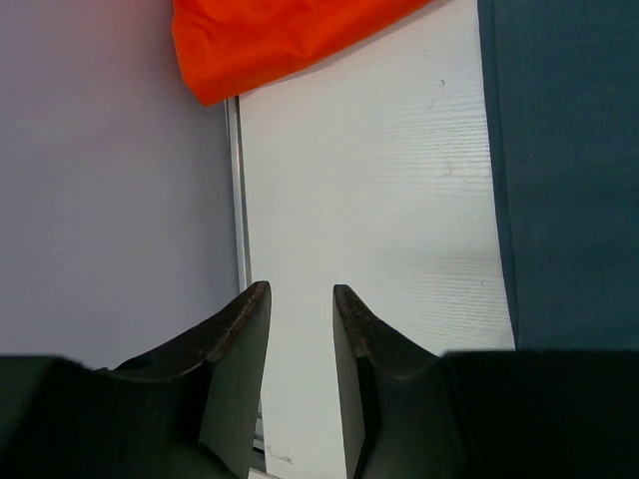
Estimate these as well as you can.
Looking at the image, is the cloth seen at <236, 45> situated on the gripper's left or right? Reply in plain English.
Answer:
Going by the photo, left.
How far in the gripper's pointing direction does the cloth seen at <236, 45> lie beyond the fingertips, in centimeters? Reply in plain English.
Answer:
Roughly 26cm ahead of the tips.
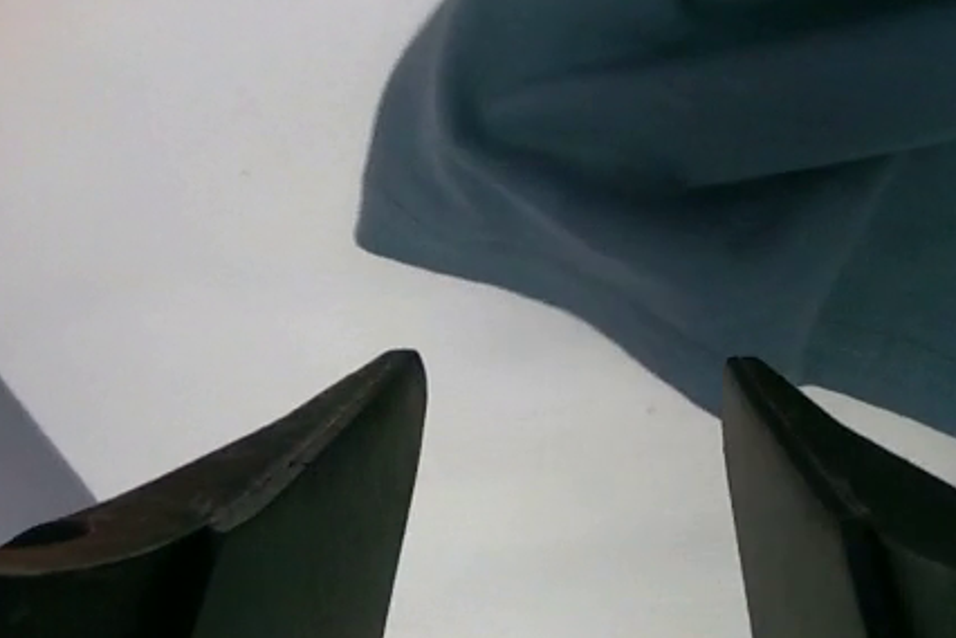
Looking at the image, is the cloth seen at <896, 75> situated on the gripper's left or right? Reply in plain English.
Answer:
Going by the photo, right.
How far in the gripper's pointing direction does the cloth seen at <896, 75> lie beyond the fingertips, in centimeters? Reply in plain English.
Answer:
Roughly 5cm ahead of the tips.
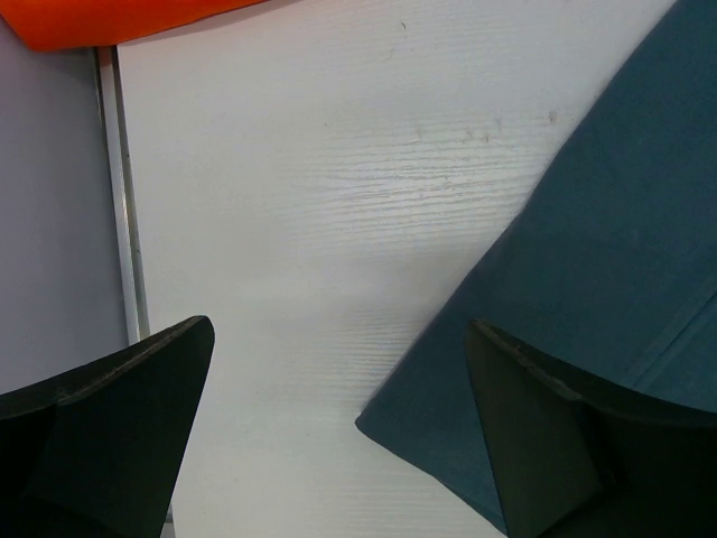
Looking at the image, is the blue-grey cloth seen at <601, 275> situated on the gripper's left or right? Reply in plain English.
Answer:
Going by the photo, right.
How far in the gripper's pointing direction does the blue-grey cloth lie beyond the fingertips, in centimeters? Reply in plain English.
Answer:
Roughly 8cm ahead of the tips.
